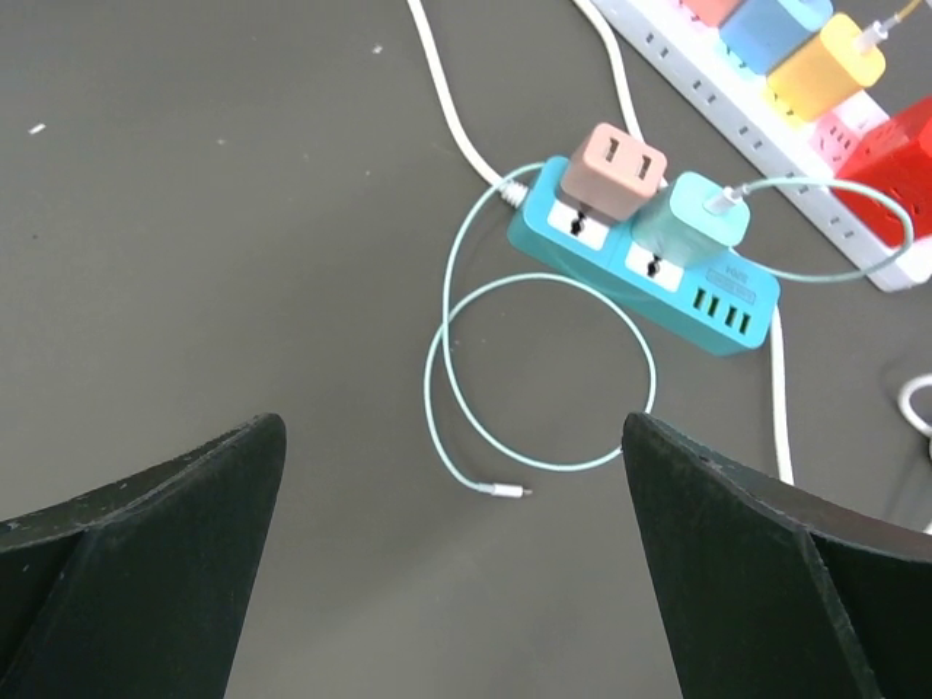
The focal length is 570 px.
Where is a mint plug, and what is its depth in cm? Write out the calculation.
Position in the image: (695, 219)
Edge pixels: (666, 260), (717, 184)
Apparent size = √((717 - 666)² + (260 - 184)²) = 92 px
Physical size ≈ 4.7 cm
Distance = focal length × physical size / apparent size = 570 × 4.7 / 92 = 29.1 cm
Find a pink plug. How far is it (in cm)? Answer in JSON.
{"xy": [615, 171], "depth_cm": 27.0}
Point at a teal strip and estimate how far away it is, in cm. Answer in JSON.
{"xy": [641, 265], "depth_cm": 31.7}
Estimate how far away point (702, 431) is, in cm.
34.1
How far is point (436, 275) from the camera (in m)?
0.322
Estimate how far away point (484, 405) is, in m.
0.317
